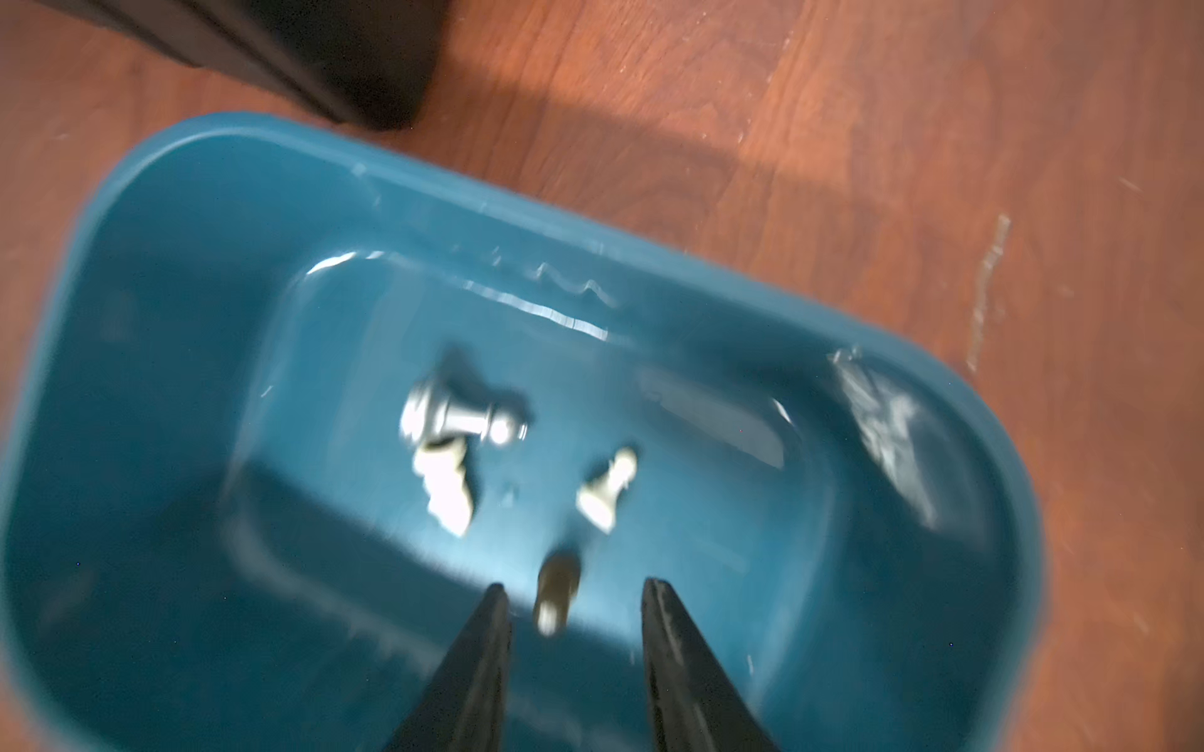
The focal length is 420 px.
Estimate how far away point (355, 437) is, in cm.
16.9
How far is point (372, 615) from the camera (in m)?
0.168
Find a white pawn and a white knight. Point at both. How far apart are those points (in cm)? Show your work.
White pawn: at (609, 488), depth ≈ 15.5 cm
White knight: at (446, 488), depth ≈ 15.8 cm
Offset in the image plane ≈ 6.1 cm
Depth offset = 15.8 − 15.5 = 0.3 cm
Straight-line distance = √(offset in the image plane² + depth offset²) = √(6.1² + 0.3²) = 6.1 cm
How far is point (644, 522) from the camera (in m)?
0.159
